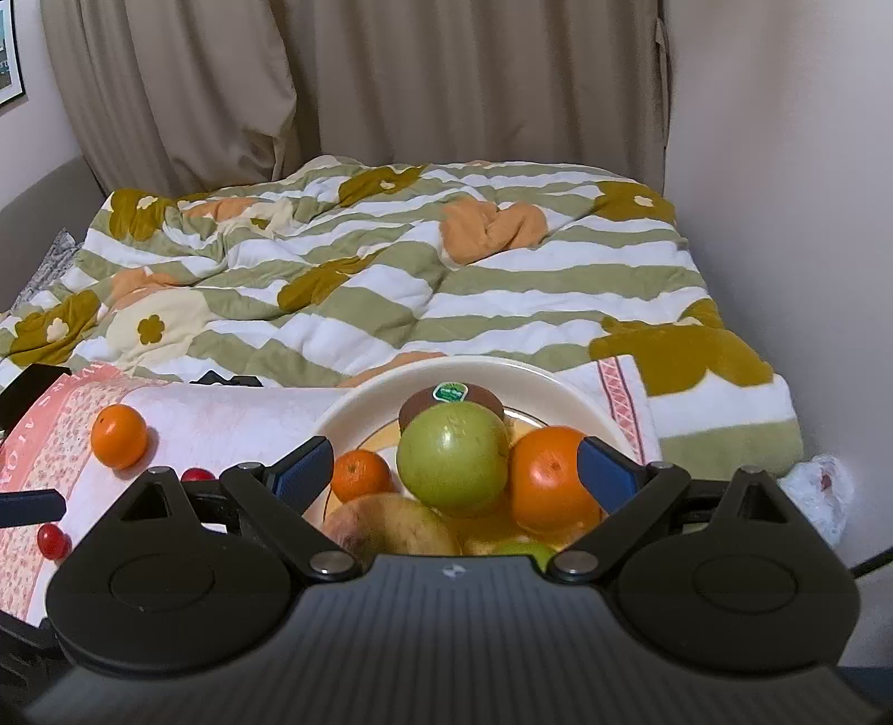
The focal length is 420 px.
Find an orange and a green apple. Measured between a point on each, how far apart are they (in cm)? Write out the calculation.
Orange: pixel (119, 436), depth ~ 24.7 cm
Green apple: pixel (454, 446), depth ~ 18.1 cm
Offset in the image plane ~ 26.7 cm
Depth offset = 24.7 - 18.1 = 6.6 cm
Distance = sqrt(offset in the image plane**2 + depth offset**2) = sqrt(26.7**2 + 6.6**2) = 27.5 cm
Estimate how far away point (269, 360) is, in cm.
55.0
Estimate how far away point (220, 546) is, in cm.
5.5
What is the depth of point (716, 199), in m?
0.781
